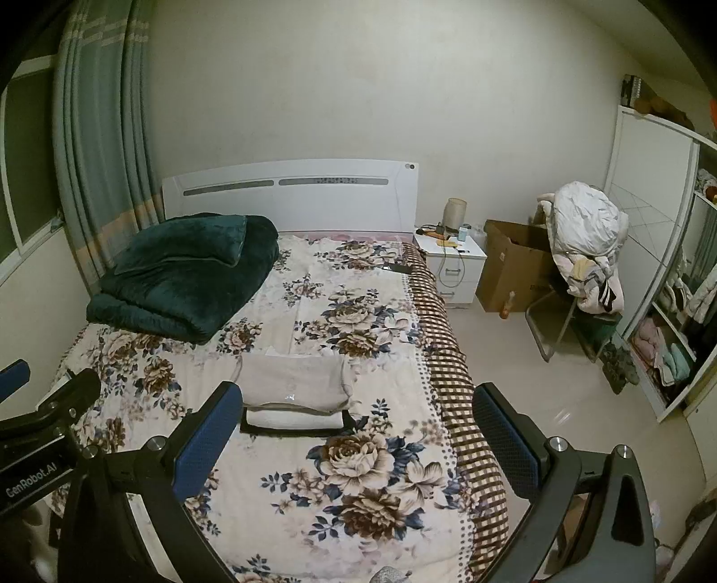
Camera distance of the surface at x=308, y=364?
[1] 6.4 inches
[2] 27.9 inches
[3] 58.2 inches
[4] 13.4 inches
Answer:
2
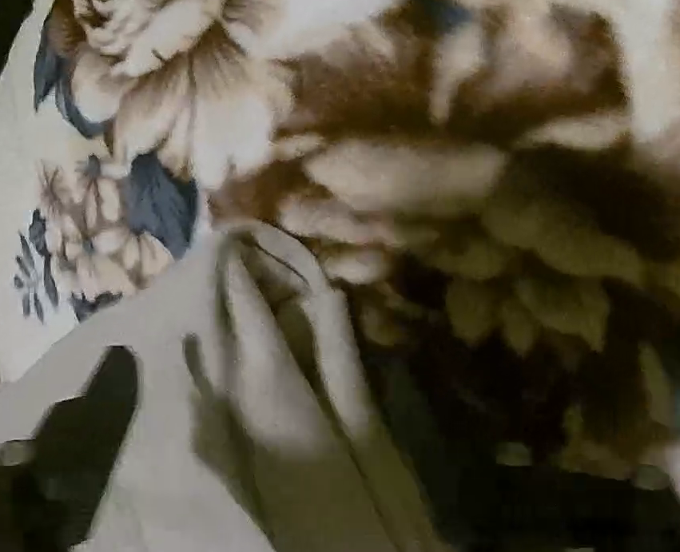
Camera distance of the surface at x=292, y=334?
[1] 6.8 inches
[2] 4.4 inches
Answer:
1
